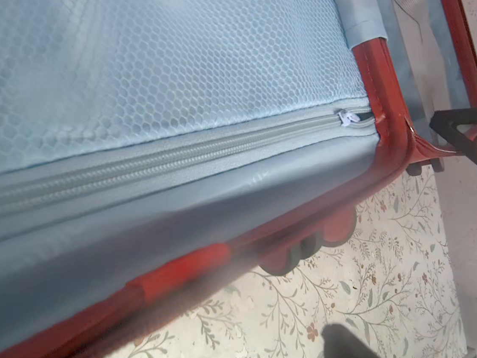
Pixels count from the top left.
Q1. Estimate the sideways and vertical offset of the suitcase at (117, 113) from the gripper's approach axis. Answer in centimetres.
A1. Move 2.9 cm to the left and 6.3 cm up.

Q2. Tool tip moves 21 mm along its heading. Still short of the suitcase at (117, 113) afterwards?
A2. yes

